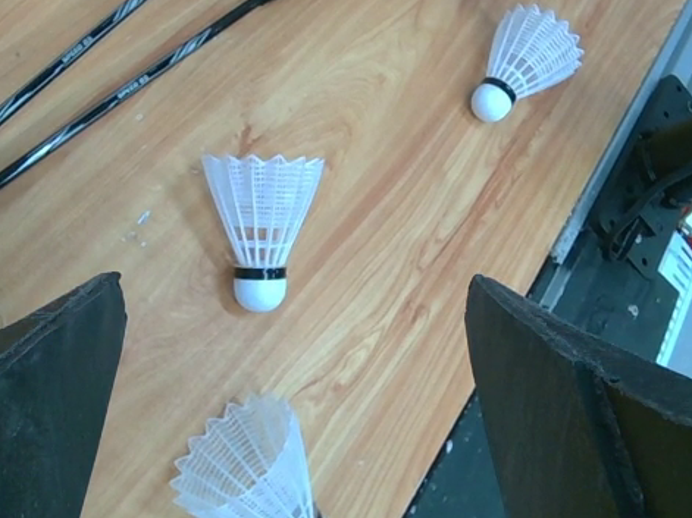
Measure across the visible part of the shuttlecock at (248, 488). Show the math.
Physical size: about 5.4 cm
Edge pixels: (185, 508), (307, 471)
Size in pixels = sqrt((307 - 185)^2 + (508 - 471)^2) = 127 px
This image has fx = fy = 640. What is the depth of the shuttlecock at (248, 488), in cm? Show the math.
Distance = focal length * physical size / size in pixels = 640 * 5.4 / 127 = 27.2 cm
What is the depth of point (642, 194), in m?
0.492
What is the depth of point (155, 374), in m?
0.300
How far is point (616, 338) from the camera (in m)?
0.445
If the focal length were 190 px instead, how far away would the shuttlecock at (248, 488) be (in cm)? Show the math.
Distance = focal length * physical size / size in pixels = 190 * 5.4 / 127 = 8.1 cm
